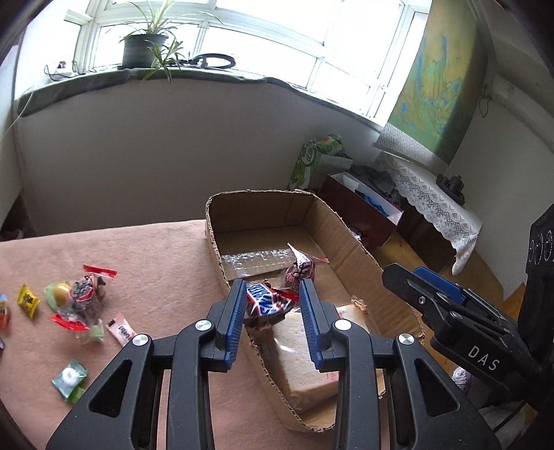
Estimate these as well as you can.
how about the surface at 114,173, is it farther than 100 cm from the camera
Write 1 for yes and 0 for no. 0
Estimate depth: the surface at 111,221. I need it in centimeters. 62.2 cm
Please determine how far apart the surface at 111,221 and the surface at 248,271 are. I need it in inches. 26.9 in
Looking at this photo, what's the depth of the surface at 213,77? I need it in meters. 0.483 m
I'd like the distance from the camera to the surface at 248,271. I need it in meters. 0.250 m
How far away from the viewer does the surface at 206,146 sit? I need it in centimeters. 63.5 cm
